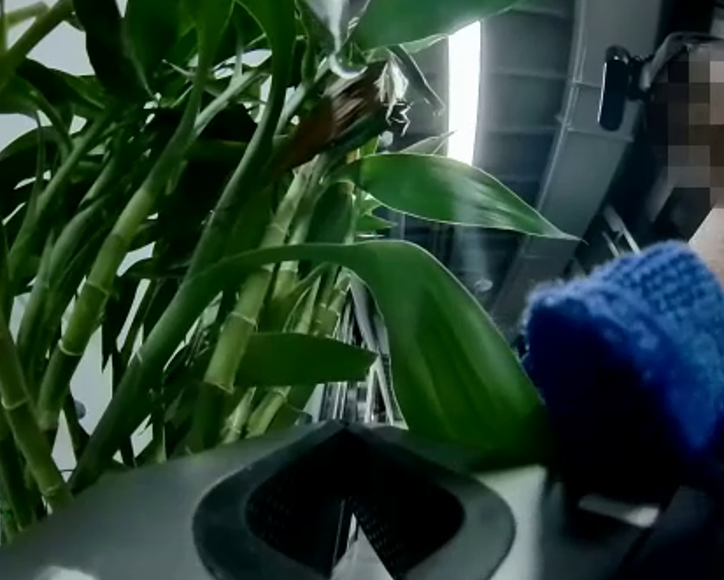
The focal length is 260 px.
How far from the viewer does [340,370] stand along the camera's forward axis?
0.135 m

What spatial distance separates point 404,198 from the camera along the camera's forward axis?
23.5cm

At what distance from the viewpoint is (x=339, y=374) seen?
136 millimetres

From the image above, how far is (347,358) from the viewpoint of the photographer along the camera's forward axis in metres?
0.134

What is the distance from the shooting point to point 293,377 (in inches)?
5.27
